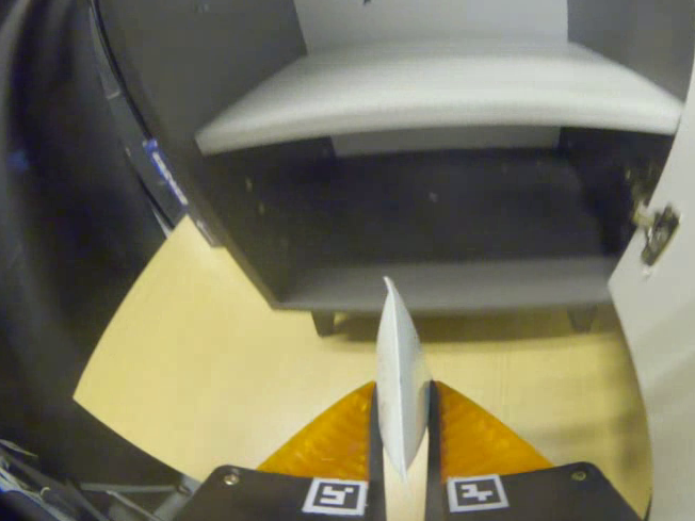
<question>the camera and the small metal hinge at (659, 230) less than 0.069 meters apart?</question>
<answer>Nope.</answer>
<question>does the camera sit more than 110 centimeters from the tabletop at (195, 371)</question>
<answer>Nope.</answer>
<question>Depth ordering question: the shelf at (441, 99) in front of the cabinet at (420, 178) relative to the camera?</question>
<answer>Yep.</answer>
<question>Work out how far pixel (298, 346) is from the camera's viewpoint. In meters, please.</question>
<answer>0.454</answer>
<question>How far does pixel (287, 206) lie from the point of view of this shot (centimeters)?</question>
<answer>37.7</answer>
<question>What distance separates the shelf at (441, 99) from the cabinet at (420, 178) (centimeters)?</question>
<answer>25.1</answer>
